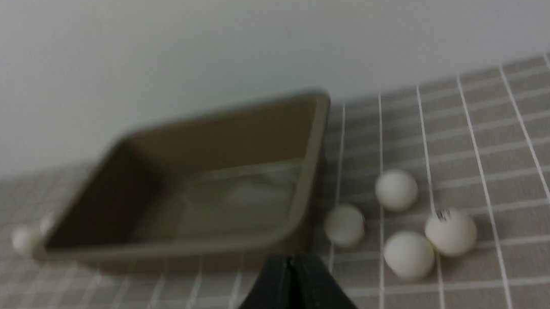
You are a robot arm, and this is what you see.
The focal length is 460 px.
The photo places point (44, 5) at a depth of 62.8 cm.
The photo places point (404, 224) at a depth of 46.4 cm.
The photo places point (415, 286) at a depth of 40.6 cm.
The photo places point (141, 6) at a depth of 60.2 cm.
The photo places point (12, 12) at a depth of 64.3 cm.
